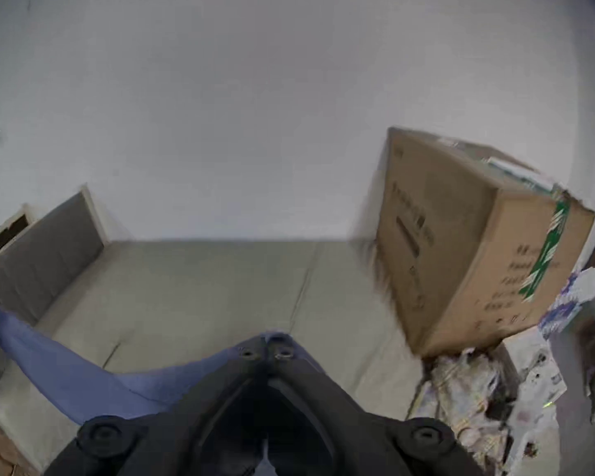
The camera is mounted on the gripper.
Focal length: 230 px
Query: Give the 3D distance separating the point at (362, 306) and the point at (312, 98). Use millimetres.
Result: roughly 737 mm
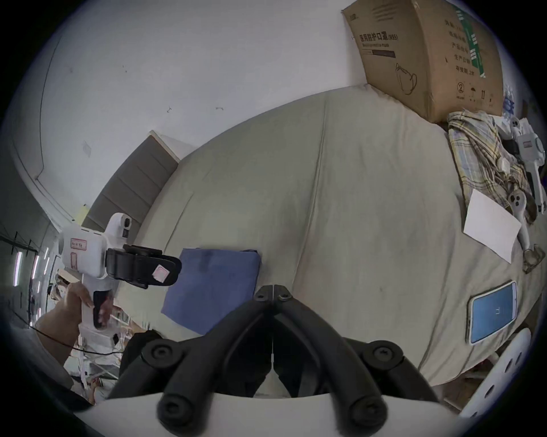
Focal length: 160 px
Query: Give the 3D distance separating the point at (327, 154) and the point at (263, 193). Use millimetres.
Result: roughly 191 mm
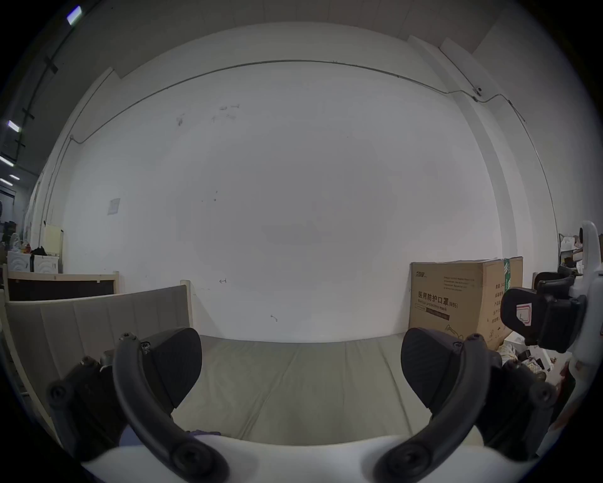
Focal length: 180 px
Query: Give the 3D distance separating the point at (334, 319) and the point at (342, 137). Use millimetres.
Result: roughly 1271 mm
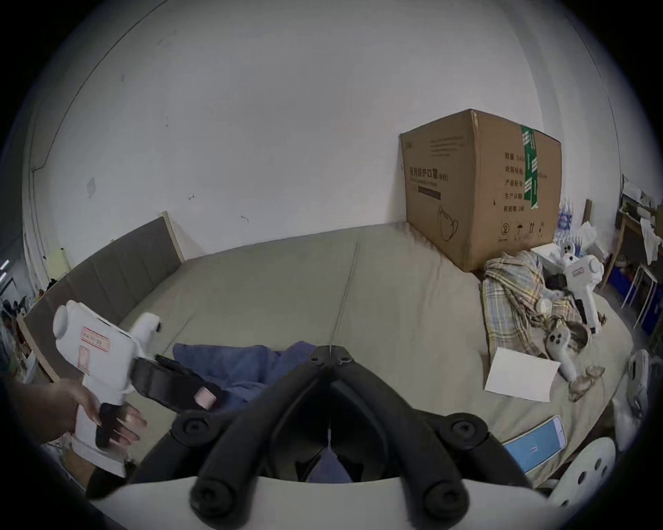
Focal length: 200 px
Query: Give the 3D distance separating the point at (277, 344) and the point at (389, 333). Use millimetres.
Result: roughly 248 mm
